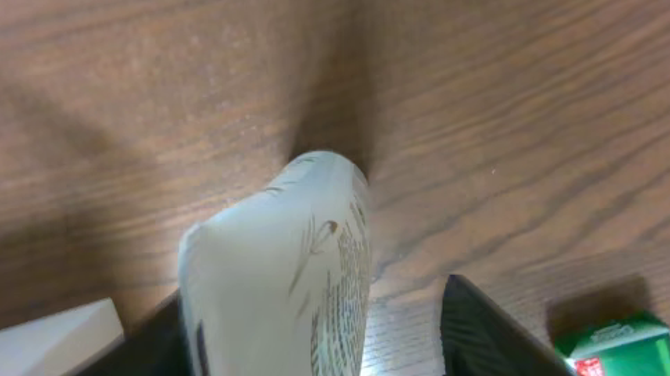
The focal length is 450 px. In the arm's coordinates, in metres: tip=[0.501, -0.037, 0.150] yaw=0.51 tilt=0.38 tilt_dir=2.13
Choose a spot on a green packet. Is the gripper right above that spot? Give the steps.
Green packet: pixel (620, 355)
Going straight down, the gripper lands at: (336, 193)
Offset right in the picture ≈ 0.145 m
Offset up in the picture ≈ -0.079 m
Picture right, in the arm's axes = (cos(yaw), sin(yaw)) = (cos(0.51), sin(0.51)) = (0.873, 0.488)
Picture up, in the arm's axes = (-sin(yaw), cos(yaw)) = (-0.488, 0.873)
Move = offset right × picture right + offset up × picture up = 0.145 × (0.873, 0.488) + (-0.079) × (-0.488, 0.873) = (0.165, 0.002) m
Goal = tip + move = (0.501, -0.037) + (0.165, 0.002) = (0.666, -0.035) m
Length of the move = √(0.165² + 0.002²) = 0.165 m
Lined up (within 0.02 m)? 0.165 ≥ 0.02, so no
